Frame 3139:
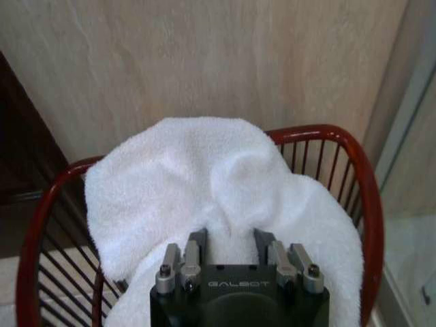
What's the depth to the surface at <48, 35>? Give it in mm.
Maybe 281 mm.

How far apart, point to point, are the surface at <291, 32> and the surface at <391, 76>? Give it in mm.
Straight line: 161 mm.

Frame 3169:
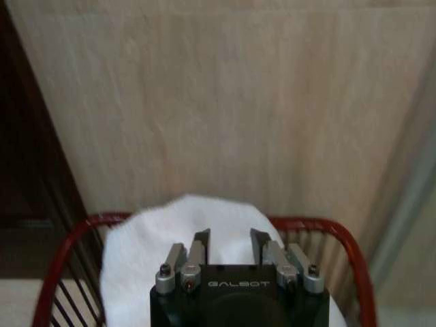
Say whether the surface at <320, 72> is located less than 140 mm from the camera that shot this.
No.

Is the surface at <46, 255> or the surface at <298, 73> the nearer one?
the surface at <298, 73>

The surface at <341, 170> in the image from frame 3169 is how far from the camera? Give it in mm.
Around 364 mm.

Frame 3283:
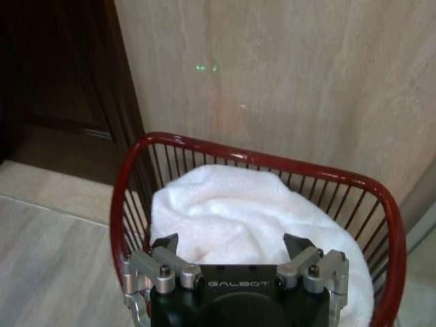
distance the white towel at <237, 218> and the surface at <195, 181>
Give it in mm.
Around 102 mm.

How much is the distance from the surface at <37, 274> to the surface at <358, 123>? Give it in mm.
Straight line: 905 mm.

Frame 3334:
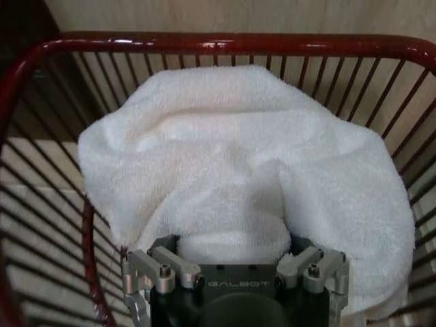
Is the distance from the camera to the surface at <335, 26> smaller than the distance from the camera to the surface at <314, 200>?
No.

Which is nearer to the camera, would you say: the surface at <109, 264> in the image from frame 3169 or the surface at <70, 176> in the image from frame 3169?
Going with the surface at <109, 264> in the image from frame 3169.

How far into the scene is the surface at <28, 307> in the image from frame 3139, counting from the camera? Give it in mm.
The depth is 202 mm.

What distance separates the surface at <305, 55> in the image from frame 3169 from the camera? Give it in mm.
It's about 287 mm away.

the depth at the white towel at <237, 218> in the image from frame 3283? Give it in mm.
Estimated at 341 mm.

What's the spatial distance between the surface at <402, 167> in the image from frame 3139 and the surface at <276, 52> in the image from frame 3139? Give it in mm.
Estimated: 262 mm.

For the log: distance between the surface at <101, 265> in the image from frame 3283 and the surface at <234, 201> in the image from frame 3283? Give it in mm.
It's about 546 mm.

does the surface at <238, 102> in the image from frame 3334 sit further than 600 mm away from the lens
No.

